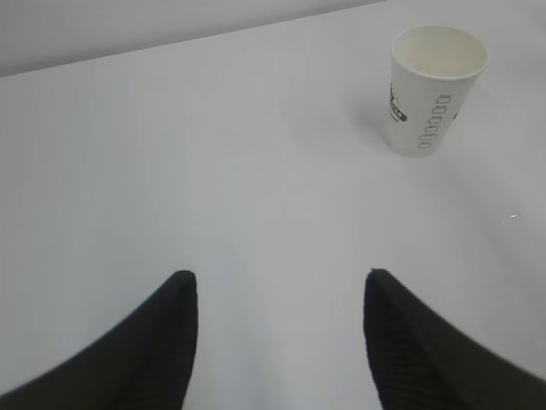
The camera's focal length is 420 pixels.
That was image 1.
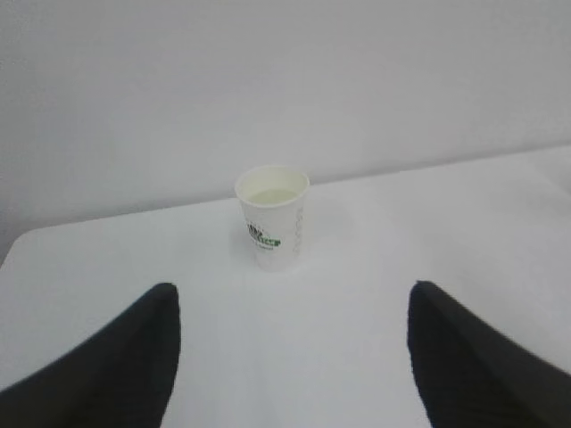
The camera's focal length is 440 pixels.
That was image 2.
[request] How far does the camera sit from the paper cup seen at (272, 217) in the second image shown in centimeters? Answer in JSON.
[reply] {"result_cm": 48.3}
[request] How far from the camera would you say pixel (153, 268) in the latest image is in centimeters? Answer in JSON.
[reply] {"result_cm": 56.8}
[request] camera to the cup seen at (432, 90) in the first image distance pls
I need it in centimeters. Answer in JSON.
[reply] {"result_cm": 37.8}
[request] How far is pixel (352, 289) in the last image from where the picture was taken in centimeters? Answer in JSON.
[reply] {"result_cm": 51.4}
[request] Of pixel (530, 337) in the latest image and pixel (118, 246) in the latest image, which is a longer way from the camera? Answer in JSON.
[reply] {"result": "pixel (118, 246) in the latest image"}
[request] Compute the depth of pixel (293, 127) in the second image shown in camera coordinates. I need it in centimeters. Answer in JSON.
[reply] {"result_cm": 66.0}
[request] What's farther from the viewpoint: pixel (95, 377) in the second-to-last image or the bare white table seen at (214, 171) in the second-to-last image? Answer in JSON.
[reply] {"result": "bare white table seen at (214, 171) in the second-to-last image"}
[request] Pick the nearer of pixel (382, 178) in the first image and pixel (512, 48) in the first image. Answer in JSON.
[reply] {"result": "pixel (382, 178) in the first image"}
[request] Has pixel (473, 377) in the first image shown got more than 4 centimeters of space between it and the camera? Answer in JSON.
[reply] {"result": true}
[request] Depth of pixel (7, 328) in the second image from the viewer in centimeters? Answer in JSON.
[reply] {"result_cm": 50.6}
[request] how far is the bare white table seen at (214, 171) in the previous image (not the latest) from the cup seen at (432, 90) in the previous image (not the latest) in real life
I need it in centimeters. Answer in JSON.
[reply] {"result_cm": 23.8}
